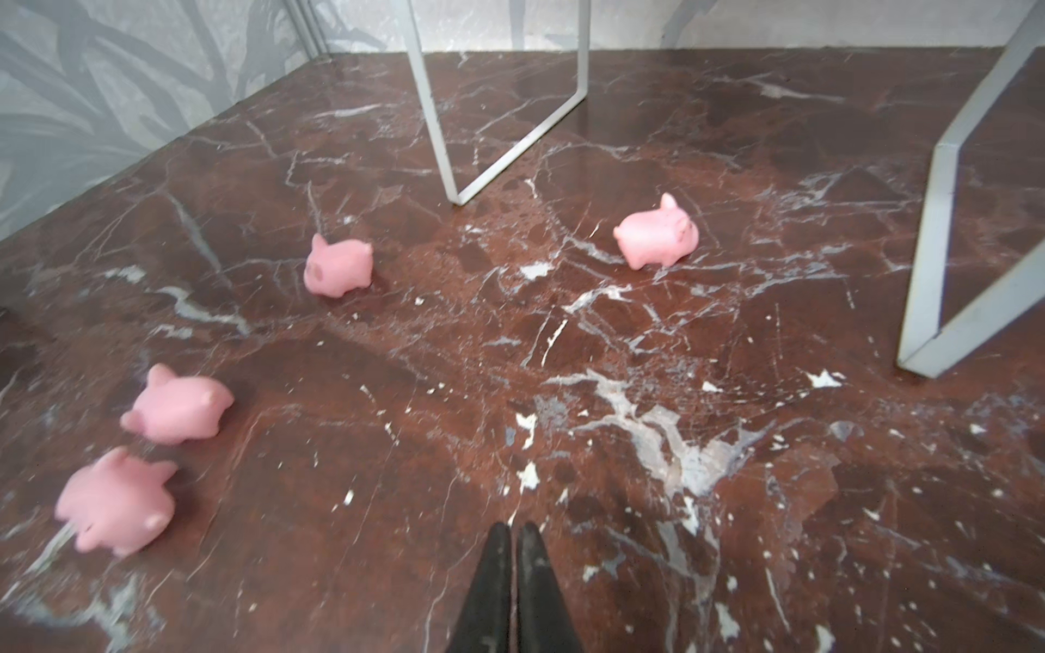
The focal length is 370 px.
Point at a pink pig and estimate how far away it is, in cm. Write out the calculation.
Location: (658, 236)
Edges: (641, 211), (673, 264)
Apparent size = √((673 − 641)² + (264 − 211)²) = 62 px
True size ≈ 3.5 cm
Depth = focal length × true size / apparent size = 370 × 3.5 / 62 = 20.9 cm
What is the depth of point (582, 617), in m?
0.13
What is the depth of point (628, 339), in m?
0.20
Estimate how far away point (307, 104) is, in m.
0.49
